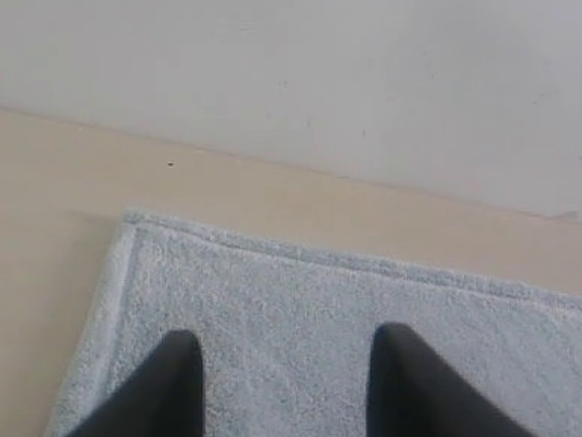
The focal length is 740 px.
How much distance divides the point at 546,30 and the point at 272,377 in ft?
1.31

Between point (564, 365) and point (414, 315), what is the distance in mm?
104

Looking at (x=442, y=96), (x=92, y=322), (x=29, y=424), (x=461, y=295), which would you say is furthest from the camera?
(x=442, y=96)

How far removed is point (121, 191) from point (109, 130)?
0.12 meters

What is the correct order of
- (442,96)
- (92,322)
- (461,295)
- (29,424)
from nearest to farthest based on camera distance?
(29,424) < (92,322) < (461,295) < (442,96)

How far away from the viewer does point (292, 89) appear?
2.188ft

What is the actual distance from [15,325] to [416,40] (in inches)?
15.98

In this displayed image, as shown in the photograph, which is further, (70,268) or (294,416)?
(70,268)

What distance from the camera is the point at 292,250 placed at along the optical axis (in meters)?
0.56

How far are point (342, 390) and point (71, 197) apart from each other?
263mm

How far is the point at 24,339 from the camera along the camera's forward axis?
0.41m

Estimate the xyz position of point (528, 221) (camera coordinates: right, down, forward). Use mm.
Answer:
(227, 3, 715)

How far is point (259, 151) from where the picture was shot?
0.70m

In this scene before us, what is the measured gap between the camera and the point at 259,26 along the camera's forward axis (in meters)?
0.64

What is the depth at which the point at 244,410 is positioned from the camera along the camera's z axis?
39.7 centimetres

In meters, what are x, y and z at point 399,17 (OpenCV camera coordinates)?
(0.092, -0.170, 0.632)

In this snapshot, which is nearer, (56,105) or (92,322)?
(92,322)

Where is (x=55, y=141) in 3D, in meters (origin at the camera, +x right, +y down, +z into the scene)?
(-0.203, -0.066, 0.640)

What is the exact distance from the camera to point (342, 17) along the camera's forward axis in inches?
24.88

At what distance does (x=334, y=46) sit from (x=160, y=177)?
0.19 metres

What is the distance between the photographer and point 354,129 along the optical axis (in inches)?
27.09

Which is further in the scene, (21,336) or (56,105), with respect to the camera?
(56,105)

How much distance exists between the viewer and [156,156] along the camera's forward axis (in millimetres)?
660
